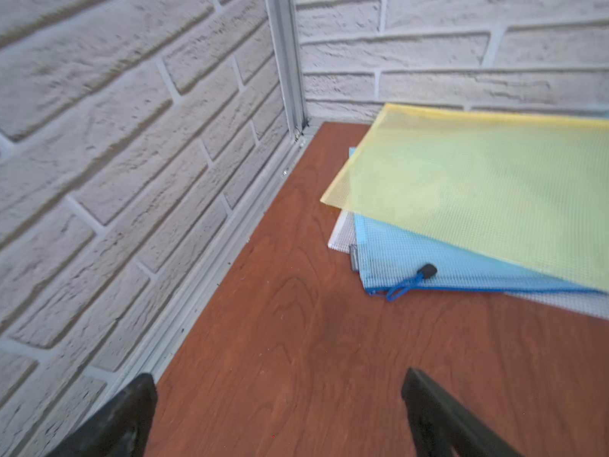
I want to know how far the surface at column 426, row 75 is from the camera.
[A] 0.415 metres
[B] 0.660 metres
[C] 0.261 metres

A

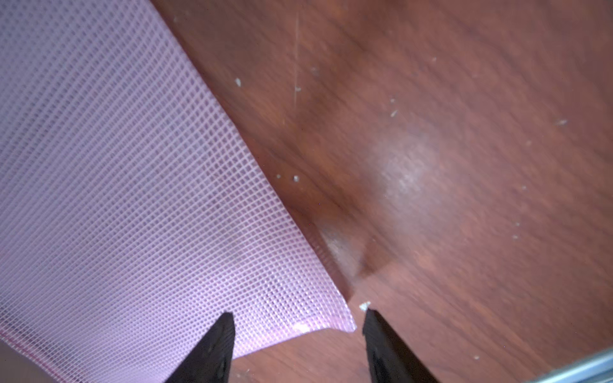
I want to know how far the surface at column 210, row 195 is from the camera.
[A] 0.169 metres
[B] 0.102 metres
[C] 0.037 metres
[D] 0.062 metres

B

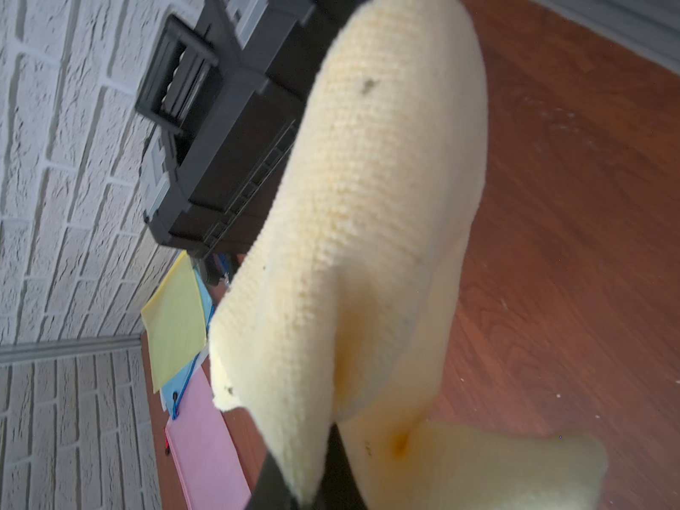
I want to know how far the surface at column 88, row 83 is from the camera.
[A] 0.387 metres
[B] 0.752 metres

A

